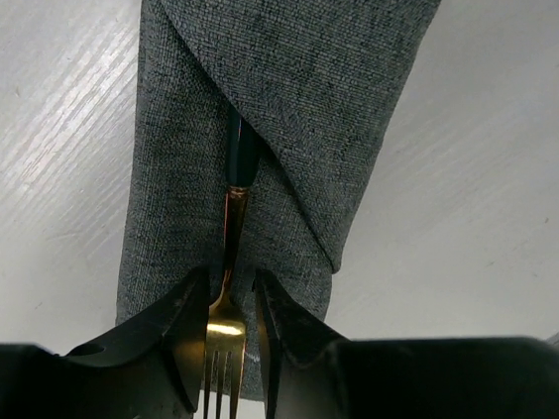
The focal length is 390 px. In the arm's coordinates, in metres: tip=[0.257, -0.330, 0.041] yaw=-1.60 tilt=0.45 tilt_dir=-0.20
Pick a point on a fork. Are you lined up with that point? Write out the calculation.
Fork: pixel (225, 348)
Where the gripper would land: (231, 274)
Error right in the image ≈ -0.004 m
Error up in the image ≈ -0.028 m
Image right, in the arm's axes = (cos(yaw), sin(yaw)) = (cos(-1.60), sin(-1.60)) = (-0.029, -1.000)
Image up, in the arm's axes = (-sin(yaw), cos(yaw)) = (1.000, -0.029)
Move = error right * image right + error up * image up = -0.004 * (-0.029, -1.000) + (-0.028) * (1.000, -0.029) = (-0.028, 0.005) m
Goal = tip + move = (0.257, -0.330) + (-0.028, 0.005) = (0.229, -0.325) m
Distance to move = sqrt((-0.028)^2 + 0.005^2) = 0.028 m
Lined up (within 0.02 m)? 0.028 >= 0.02, so no
